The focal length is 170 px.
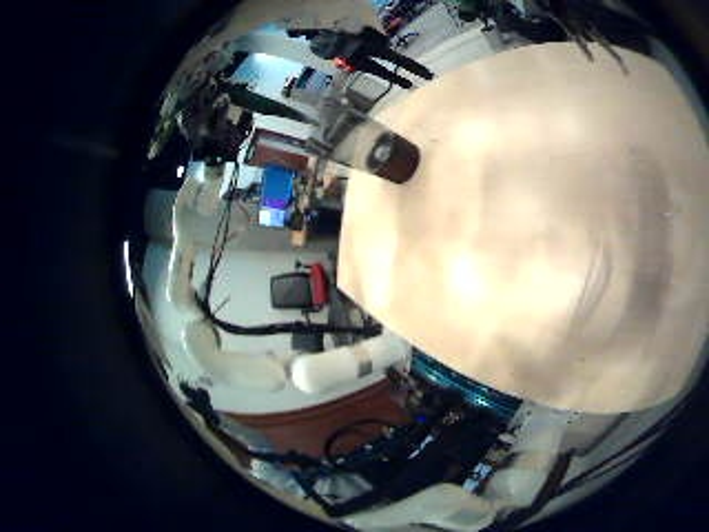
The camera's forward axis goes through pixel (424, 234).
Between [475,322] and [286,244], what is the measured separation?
2778 millimetres

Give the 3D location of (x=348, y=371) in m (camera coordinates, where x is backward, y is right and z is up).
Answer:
(-0.305, -0.184, -0.331)

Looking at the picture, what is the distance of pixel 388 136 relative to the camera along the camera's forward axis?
0.32 m

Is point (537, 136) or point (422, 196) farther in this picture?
point (422, 196)

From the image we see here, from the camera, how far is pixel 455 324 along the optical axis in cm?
29.6

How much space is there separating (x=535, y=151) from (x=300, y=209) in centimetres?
148.1

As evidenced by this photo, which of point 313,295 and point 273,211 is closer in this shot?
point 273,211

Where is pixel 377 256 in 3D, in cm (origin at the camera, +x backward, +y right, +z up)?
(-47.9, -14.0, -6.4)

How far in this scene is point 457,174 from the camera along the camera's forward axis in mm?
324

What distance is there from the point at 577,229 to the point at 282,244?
9.597ft

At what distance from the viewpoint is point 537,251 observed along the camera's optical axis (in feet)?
0.72

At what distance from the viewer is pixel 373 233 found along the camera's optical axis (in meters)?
0.51

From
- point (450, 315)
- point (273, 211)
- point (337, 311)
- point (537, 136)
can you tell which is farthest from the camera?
point (273, 211)

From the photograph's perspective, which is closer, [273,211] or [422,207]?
[422,207]

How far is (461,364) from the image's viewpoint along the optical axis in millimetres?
274

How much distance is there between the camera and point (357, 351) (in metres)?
0.36

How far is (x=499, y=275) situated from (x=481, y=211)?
0.375ft

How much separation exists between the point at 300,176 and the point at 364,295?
1556 mm

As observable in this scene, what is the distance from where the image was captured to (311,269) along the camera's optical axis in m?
1.77

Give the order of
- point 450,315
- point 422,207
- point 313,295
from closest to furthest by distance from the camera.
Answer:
point 450,315 < point 422,207 < point 313,295

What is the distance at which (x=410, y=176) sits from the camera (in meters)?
0.41

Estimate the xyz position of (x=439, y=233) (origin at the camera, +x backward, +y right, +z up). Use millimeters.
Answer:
(-341, 30, 1)

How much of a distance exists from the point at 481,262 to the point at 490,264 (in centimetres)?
1.6
